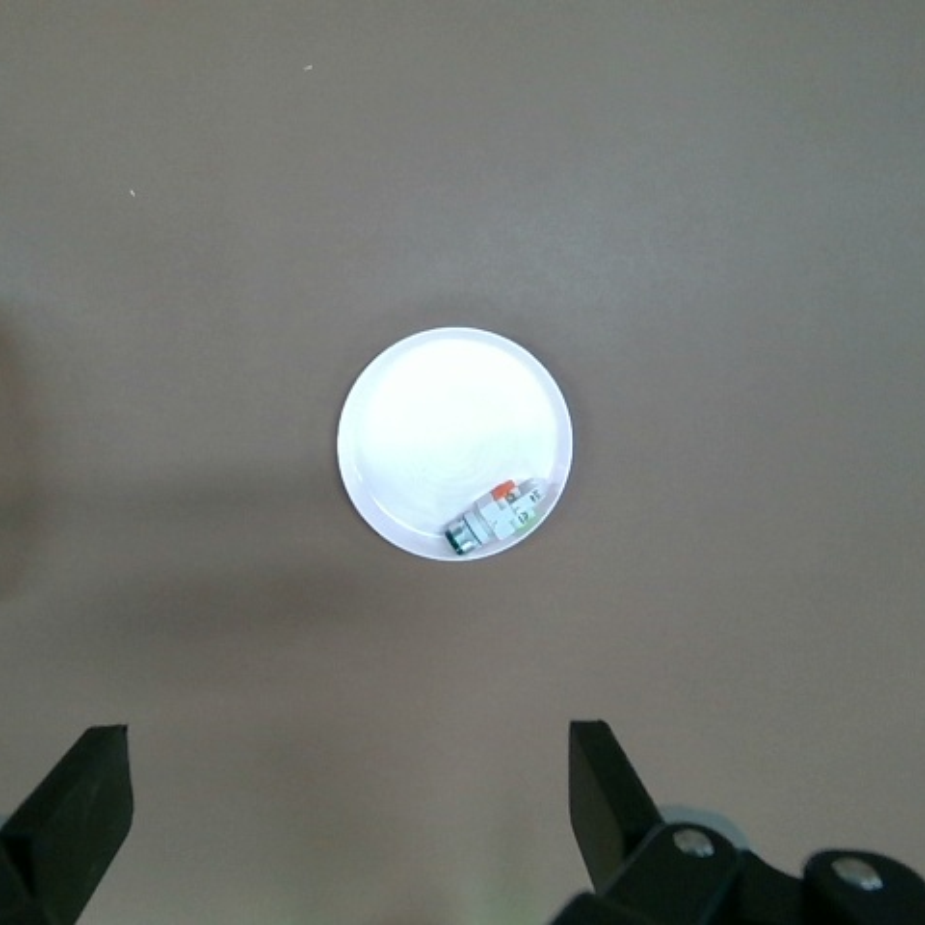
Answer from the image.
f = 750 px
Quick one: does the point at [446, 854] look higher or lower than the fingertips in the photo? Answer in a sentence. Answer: In the photo, the point at [446, 854] appears lower than the fingertips.
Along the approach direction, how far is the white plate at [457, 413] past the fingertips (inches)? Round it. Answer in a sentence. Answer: The gripper's remaining advance to be level with the white plate at [457, 413] is 17 inches.
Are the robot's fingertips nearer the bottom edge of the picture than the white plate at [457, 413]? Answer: Yes.
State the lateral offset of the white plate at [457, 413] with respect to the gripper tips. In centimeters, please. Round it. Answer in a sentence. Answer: Measured sideways from the fingers, the position of the white plate at [457, 413] is 6 centimeters to the right.
